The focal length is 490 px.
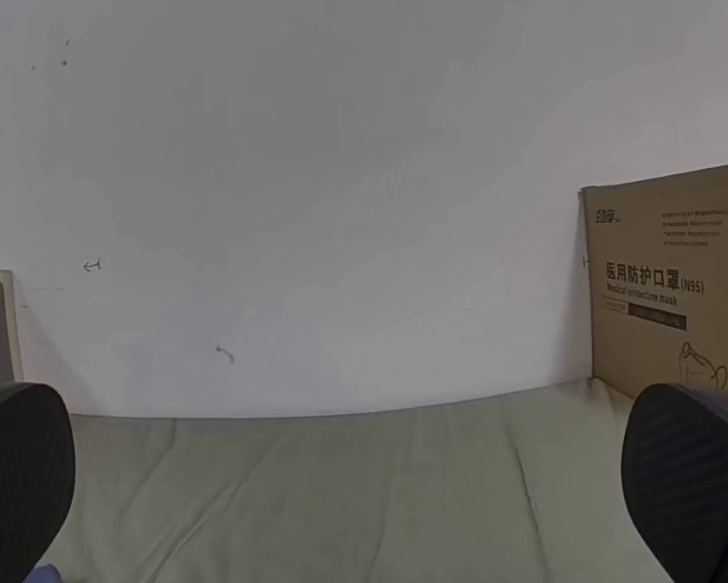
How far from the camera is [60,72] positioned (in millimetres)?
1048

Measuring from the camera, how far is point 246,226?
3.730 feet

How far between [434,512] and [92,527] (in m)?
0.521

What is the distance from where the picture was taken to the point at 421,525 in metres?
0.696

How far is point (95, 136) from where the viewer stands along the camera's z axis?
3.545ft

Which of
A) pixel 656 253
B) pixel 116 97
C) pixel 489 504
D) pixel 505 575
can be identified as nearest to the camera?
pixel 505 575

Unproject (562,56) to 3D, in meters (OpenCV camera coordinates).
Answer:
(0.537, -0.592, 1.129)

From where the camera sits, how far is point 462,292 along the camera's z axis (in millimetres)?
1192

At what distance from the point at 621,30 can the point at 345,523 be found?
135.8 cm

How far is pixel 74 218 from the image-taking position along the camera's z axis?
1.104 metres

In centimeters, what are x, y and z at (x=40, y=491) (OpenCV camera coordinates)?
(-5.8, 4.1, 7.6)

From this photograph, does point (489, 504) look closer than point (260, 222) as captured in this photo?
Yes

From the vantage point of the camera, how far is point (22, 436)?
74mm

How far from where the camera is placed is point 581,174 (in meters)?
1.174

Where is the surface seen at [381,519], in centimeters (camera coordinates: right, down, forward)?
(2.8, 35.4, 72.4)

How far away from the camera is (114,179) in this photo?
1.099 m

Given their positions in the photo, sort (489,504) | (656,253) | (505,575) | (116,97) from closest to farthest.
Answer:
(505,575) < (489,504) < (656,253) < (116,97)

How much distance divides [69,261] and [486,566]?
112.2cm

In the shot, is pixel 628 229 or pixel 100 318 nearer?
pixel 628 229

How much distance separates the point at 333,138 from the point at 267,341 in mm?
512

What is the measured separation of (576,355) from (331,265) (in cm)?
67.9

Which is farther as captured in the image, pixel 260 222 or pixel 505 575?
pixel 260 222

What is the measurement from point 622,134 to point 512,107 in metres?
0.331
